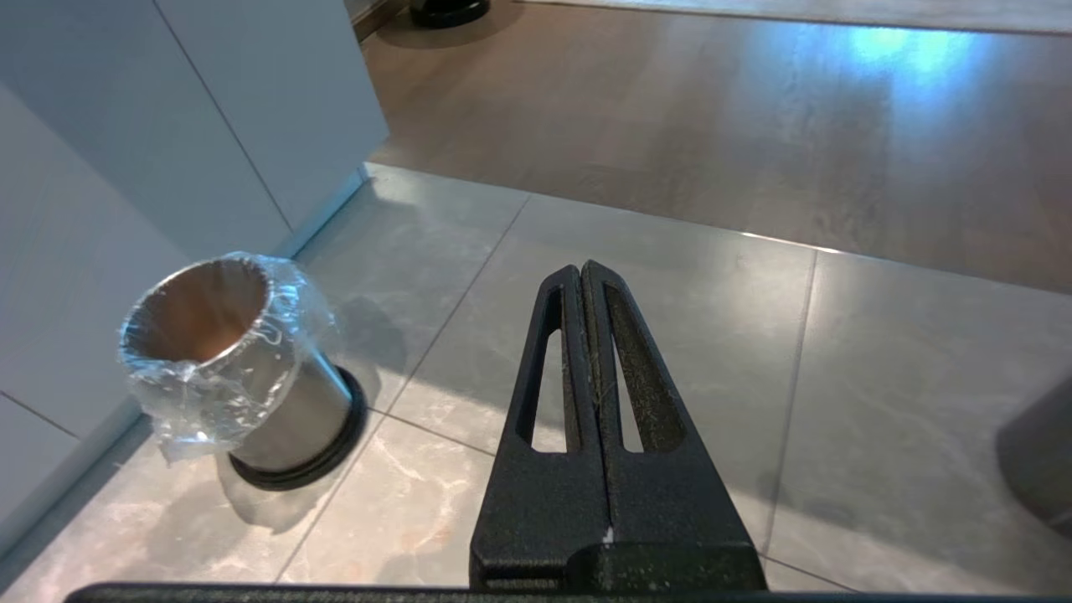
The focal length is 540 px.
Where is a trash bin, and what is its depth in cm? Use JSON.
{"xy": [244, 392], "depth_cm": 62.0}
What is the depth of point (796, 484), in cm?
71.7
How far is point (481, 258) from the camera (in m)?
1.060
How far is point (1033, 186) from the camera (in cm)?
103.9
